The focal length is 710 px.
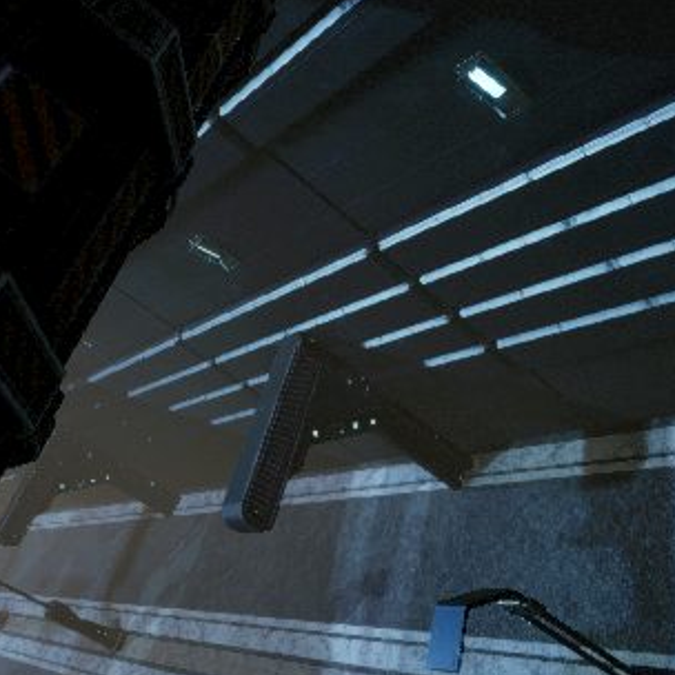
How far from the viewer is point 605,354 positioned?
12.0 m

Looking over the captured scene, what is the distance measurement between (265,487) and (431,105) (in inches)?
266

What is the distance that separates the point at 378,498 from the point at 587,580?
5567mm

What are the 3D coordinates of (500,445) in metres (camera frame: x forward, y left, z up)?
(15.48, -3.25, -2.08)

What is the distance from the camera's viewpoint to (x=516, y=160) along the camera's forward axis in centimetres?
936

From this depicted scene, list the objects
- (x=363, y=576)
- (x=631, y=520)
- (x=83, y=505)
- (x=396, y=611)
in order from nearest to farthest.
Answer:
(x=631, y=520), (x=396, y=611), (x=363, y=576), (x=83, y=505)

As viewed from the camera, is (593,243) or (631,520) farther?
(631,520)

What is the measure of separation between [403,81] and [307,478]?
13305 mm

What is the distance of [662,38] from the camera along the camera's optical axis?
7291 mm

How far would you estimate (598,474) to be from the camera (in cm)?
1351

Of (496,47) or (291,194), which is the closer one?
(496,47)

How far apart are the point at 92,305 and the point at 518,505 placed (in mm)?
12500

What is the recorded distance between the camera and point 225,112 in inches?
366

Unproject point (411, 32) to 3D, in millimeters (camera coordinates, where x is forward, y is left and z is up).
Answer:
(7607, -825, 3395)

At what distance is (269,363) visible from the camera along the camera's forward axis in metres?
14.9

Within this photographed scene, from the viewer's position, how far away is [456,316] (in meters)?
12.1

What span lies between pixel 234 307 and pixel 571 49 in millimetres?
8072

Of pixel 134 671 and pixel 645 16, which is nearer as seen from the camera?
pixel 645 16

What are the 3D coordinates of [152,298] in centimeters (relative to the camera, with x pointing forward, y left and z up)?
(1448, 387, 83)

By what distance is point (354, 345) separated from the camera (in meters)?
13.6

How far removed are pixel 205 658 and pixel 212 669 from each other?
1.62 feet

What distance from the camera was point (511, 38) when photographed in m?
7.65

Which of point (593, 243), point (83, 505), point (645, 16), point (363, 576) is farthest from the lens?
point (83, 505)
